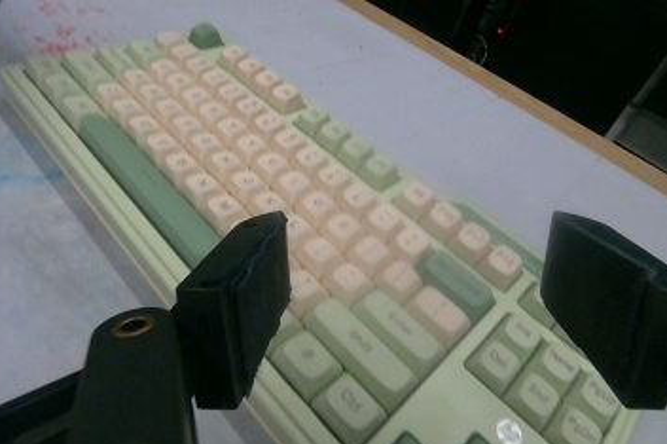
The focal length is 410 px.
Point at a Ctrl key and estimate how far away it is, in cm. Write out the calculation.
Pixel: (347, 407)
Opposite edges: (330, 388), (369, 434)
Span in the image = sqrt((369 - 330)^2 + (434 - 388)^2) = 60 px
Real span ≈ 2.1 cm
Depth = focal length * real span / span in the image = 410 * 2.1 / 60 = 14.3 cm
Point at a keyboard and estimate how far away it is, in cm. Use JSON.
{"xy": [421, 363], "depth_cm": 16.2}
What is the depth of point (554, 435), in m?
0.157
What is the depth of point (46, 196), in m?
0.209
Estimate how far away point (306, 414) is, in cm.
14.6
